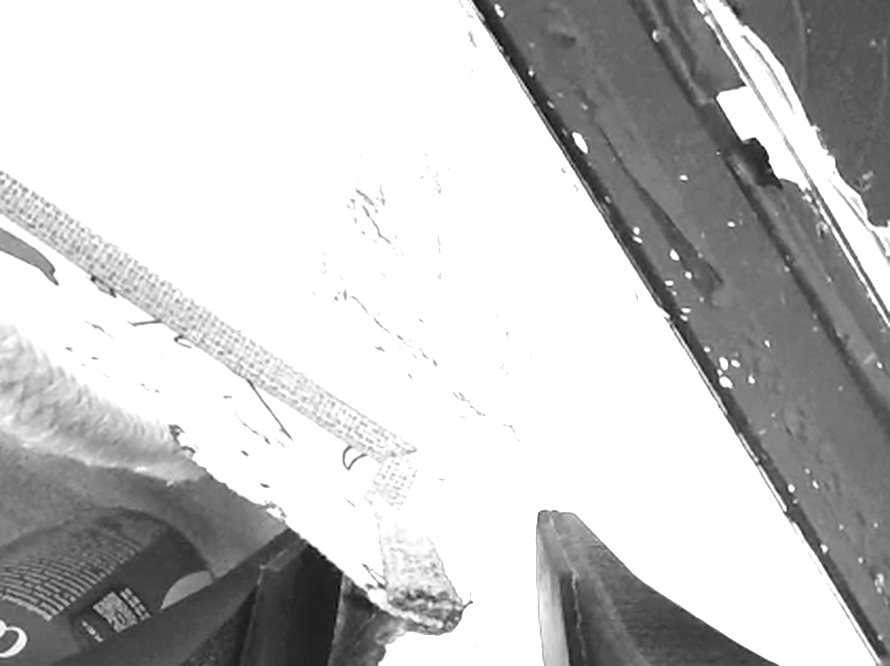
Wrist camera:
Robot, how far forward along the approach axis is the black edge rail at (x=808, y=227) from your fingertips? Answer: 146 mm.
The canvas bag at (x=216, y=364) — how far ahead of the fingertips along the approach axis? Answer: 97 mm.
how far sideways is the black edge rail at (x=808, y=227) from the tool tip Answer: 119 mm to the right.
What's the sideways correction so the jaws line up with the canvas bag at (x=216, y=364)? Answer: 72 mm to the left.
